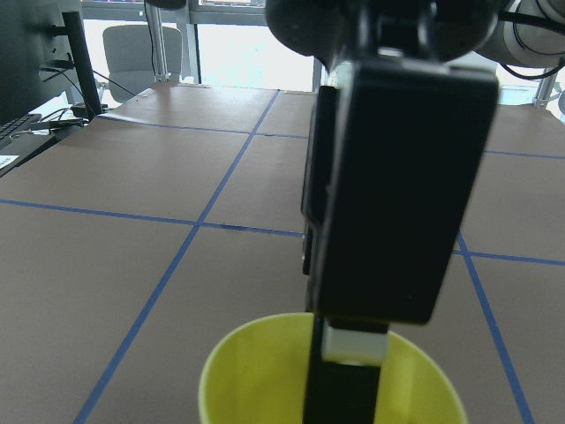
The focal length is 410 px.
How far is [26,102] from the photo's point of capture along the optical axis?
37.17 inches

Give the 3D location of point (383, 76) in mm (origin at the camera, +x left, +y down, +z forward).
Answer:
(-23, -32, 95)

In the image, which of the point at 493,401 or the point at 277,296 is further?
the point at 277,296

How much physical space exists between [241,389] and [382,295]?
0.066 meters

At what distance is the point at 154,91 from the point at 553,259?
1.103 m

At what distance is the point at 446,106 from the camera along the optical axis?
0.313ft

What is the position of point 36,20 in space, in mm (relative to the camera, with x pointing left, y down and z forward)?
(574, -450, 950)

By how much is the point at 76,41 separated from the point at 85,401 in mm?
956

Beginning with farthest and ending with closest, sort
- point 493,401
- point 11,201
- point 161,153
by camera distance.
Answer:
point 161,153 > point 11,201 > point 493,401

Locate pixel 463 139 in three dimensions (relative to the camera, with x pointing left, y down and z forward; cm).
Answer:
(-4.3, -1.8, 9.8)

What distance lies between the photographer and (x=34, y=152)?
3.072ft

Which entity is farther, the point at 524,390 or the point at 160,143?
the point at 160,143

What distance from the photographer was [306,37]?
0.523ft

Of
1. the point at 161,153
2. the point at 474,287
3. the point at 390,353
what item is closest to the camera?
the point at 390,353

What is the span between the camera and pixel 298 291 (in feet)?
1.688

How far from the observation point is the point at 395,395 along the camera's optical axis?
0.482 feet

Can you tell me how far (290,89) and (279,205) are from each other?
72.5cm

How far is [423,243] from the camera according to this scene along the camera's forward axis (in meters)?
0.110

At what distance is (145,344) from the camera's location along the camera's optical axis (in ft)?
1.437

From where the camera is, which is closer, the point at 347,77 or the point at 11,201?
the point at 347,77

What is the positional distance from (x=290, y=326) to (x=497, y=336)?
15.68 inches

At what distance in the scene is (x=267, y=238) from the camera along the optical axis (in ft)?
2.005
